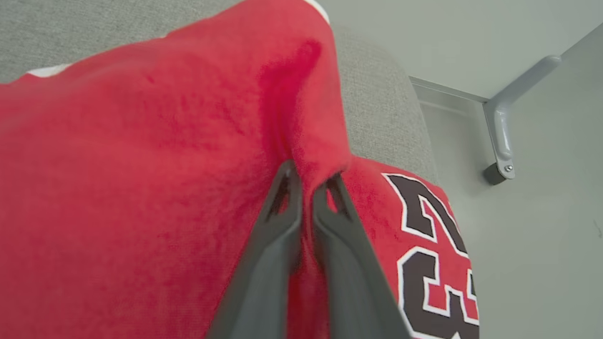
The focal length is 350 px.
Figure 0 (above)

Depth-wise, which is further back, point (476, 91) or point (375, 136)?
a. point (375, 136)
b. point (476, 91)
b
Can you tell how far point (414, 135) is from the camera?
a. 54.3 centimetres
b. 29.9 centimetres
b
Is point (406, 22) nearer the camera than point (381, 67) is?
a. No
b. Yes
a
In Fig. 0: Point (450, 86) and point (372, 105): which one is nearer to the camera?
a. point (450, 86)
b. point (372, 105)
b
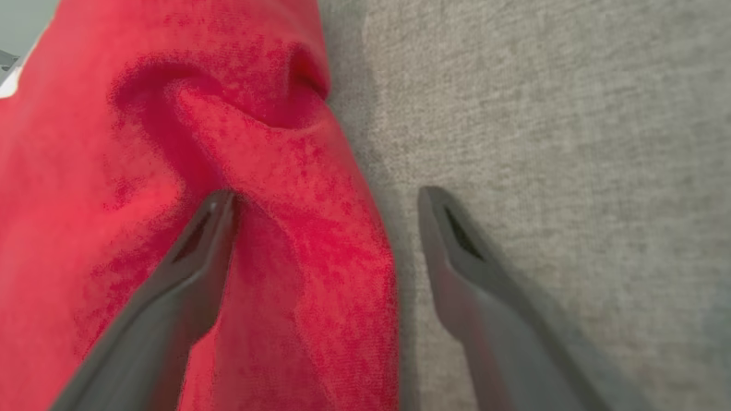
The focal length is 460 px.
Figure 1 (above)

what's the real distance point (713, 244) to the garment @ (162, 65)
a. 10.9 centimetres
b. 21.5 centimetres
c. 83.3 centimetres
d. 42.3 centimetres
a
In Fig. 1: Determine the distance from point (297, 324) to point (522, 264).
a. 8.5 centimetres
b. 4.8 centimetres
b
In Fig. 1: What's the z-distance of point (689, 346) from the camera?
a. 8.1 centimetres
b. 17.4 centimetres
a
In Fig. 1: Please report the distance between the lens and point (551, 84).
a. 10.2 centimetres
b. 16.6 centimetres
a
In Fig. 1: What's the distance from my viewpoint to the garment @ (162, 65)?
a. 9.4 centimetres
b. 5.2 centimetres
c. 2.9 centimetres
a
